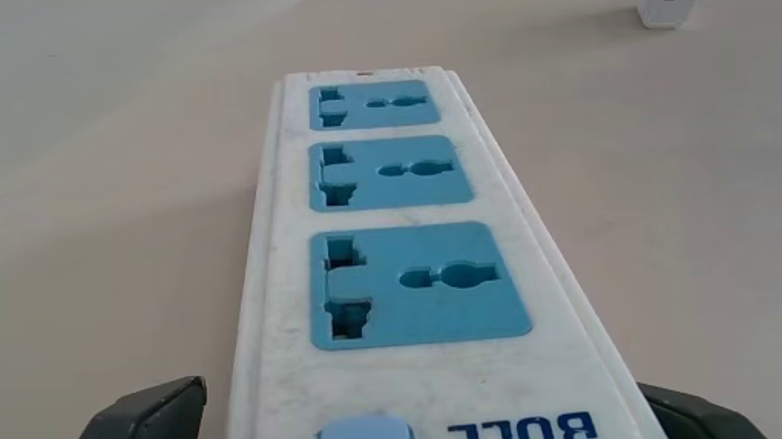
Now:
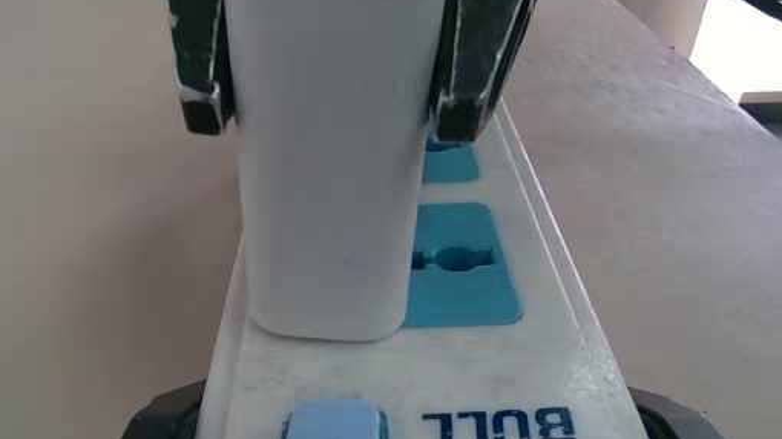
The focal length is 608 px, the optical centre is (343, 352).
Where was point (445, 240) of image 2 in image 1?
moved
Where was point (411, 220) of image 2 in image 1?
moved
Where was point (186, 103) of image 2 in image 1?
moved
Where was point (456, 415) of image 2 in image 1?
moved
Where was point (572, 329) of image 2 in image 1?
moved
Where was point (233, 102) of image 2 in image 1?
moved
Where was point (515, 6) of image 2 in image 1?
out of view
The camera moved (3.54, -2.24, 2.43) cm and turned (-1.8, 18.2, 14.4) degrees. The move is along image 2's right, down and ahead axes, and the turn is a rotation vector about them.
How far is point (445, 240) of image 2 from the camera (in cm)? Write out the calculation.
Match in image 1: it moved, so can't triangulate
Depth ≈ 10.2 cm
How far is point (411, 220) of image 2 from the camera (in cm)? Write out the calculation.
Match in image 1: it moved, so can't triangulate
Depth ≈ 7.9 cm
